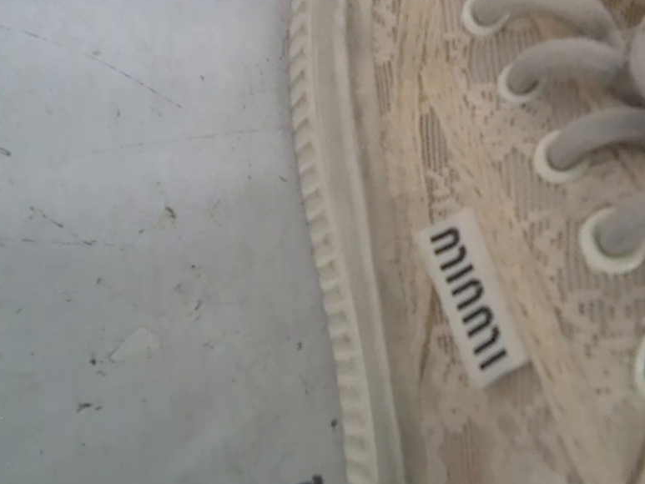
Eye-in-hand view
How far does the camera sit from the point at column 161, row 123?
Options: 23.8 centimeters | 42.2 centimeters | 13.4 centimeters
13.4 centimeters
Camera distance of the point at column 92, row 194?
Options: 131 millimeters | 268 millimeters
131 millimeters
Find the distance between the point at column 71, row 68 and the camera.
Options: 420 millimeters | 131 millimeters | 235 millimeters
131 millimeters
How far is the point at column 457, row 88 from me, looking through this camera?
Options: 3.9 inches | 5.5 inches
3.9 inches
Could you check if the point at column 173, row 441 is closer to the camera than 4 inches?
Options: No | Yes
No
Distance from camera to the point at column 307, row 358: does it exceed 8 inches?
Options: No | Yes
No
